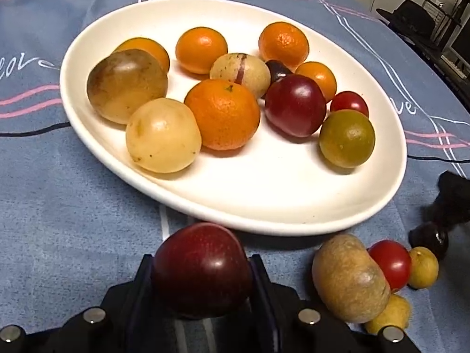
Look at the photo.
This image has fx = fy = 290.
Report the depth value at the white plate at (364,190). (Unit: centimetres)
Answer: 15.8 centimetres
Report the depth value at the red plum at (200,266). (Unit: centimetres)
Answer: 9.4 centimetres
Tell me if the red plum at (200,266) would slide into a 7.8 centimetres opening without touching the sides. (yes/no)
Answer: yes
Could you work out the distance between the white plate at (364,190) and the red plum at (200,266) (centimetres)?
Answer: 12.2 centimetres
